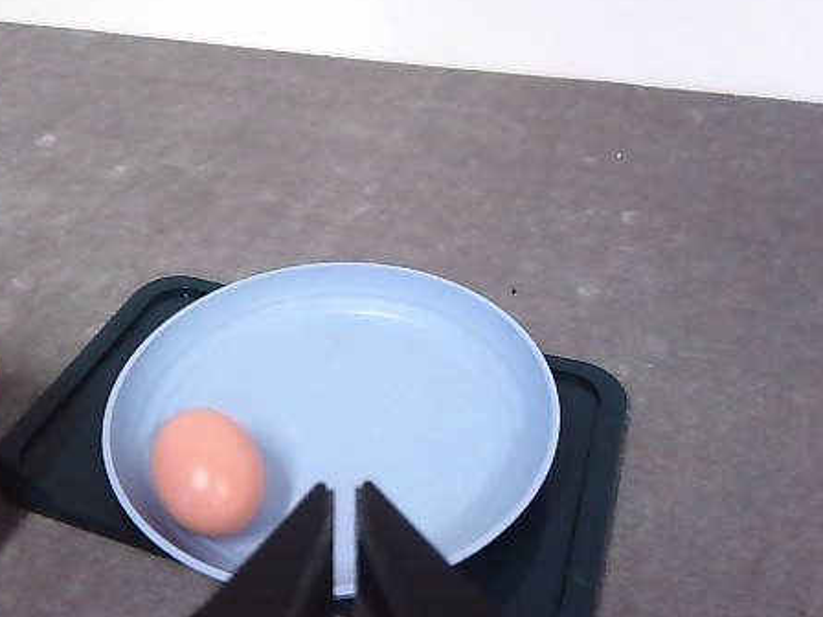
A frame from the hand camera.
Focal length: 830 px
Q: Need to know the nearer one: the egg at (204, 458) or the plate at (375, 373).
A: The egg.
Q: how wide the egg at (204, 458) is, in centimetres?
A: Roughly 4.4 cm.
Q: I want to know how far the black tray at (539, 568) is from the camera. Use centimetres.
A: Roughly 33.0 cm.
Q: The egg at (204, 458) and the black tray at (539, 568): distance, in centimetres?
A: Roughly 13.9 cm.
